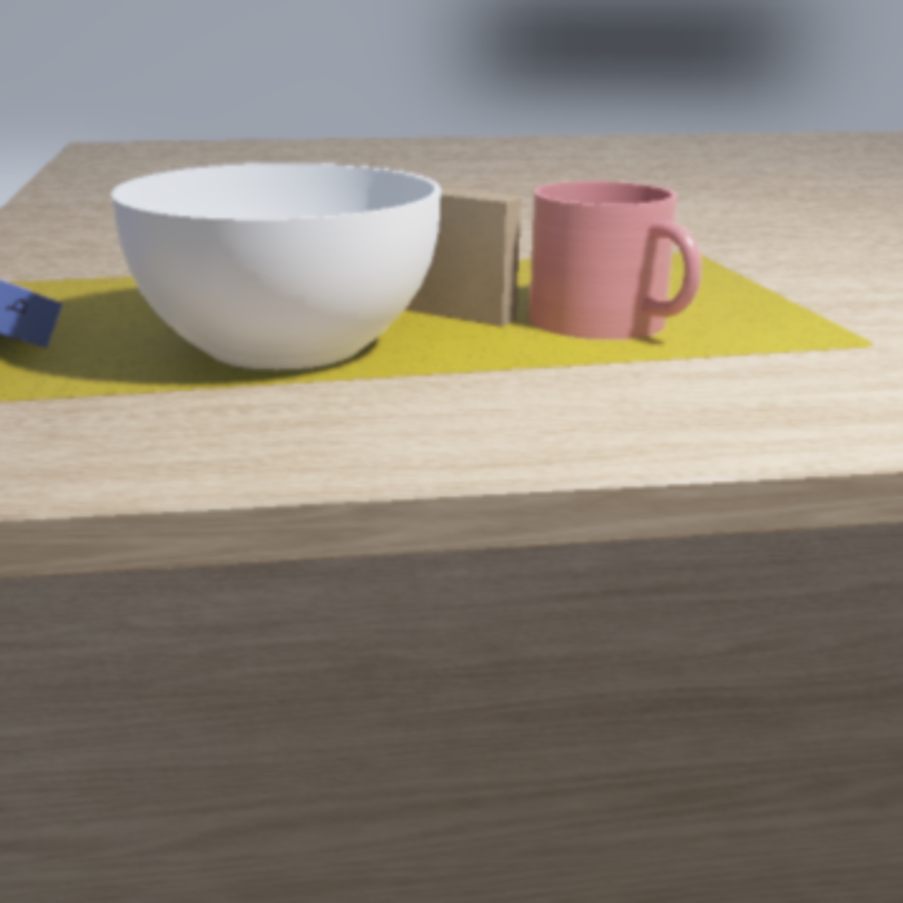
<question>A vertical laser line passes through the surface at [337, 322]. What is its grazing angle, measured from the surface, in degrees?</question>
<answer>32</answer>
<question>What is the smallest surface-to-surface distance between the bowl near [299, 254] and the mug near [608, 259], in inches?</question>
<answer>2.6</answer>
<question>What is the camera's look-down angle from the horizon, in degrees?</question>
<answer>22</answer>
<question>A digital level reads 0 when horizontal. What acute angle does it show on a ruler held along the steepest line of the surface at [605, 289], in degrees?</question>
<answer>90</answer>
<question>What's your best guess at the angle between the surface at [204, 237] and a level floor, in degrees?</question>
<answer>88</answer>
